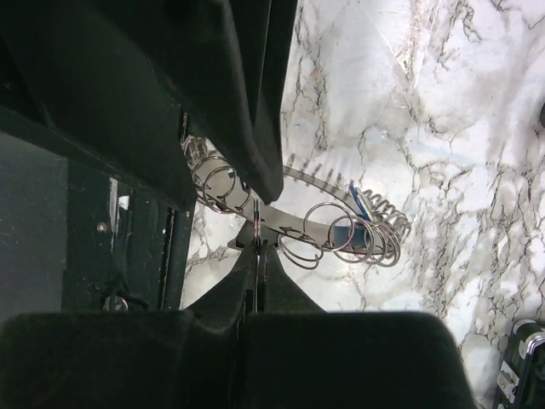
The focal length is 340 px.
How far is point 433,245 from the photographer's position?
31.8cm

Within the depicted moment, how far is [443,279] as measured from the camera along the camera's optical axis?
32.5 cm

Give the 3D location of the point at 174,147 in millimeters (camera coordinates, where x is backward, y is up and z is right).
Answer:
(-123, 22, -37)

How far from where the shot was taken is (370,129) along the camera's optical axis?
0.303 m

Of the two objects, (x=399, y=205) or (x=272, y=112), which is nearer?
(x=272, y=112)

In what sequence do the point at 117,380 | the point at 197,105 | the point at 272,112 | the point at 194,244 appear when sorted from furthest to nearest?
the point at 194,244
the point at 272,112
the point at 197,105
the point at 117,380

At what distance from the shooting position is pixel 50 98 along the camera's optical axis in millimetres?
74

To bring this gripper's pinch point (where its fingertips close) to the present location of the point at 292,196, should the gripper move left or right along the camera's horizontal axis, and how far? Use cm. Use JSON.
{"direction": "right", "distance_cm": 2.4}

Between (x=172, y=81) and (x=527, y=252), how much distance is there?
14.00 inches

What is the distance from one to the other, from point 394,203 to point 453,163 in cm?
6.1

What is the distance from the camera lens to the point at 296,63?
0.985 feet

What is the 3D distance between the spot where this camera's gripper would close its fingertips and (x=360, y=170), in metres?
0.193

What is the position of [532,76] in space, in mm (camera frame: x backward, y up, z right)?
(-270, 106, 210)

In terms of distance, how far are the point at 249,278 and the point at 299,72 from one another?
24.8 centimetres

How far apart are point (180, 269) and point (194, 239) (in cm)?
4.5

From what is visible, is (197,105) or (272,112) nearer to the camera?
(197,105)

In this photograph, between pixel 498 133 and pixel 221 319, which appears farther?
pixel 498 133

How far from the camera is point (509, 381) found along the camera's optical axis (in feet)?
1.007

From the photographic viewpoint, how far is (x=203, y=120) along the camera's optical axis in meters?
0.073

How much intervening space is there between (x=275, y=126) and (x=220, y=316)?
6.3cm

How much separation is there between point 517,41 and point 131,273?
438mm

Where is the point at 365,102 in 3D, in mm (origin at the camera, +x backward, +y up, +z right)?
(-298, 93, 81)

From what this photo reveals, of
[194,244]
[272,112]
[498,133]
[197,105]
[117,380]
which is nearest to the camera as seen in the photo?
[117,380]

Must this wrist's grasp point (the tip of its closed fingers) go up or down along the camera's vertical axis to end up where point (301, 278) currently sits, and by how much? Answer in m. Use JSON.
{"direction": "down", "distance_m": 0.056}

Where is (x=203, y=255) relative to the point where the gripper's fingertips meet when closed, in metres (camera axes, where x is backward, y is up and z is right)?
(-0.218, -0.034, -0.072)

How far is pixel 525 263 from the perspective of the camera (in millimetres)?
307

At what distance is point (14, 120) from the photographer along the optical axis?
7.3 centimetres
